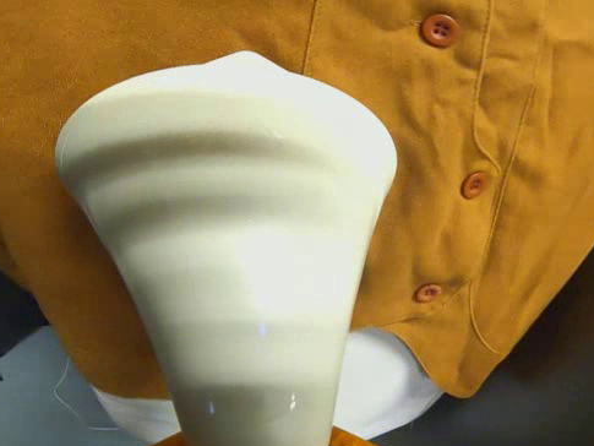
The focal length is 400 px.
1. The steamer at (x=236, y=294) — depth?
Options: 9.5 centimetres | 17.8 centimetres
9.5 centimetres
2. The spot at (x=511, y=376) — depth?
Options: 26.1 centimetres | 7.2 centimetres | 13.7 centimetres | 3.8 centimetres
26.1 centimetres
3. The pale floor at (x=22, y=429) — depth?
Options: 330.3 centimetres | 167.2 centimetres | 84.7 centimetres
84.7 centimetres
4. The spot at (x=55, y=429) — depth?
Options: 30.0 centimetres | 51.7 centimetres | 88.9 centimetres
88.9 centimetres
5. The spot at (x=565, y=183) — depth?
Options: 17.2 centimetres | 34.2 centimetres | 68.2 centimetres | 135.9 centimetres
17.2 centimetres
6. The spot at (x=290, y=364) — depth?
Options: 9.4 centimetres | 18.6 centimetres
9.4 centimetres
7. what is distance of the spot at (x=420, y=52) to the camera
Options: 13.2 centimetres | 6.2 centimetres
13.2 centimetres
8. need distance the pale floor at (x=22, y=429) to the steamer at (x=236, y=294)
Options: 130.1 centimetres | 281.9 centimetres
130.1 centimetres
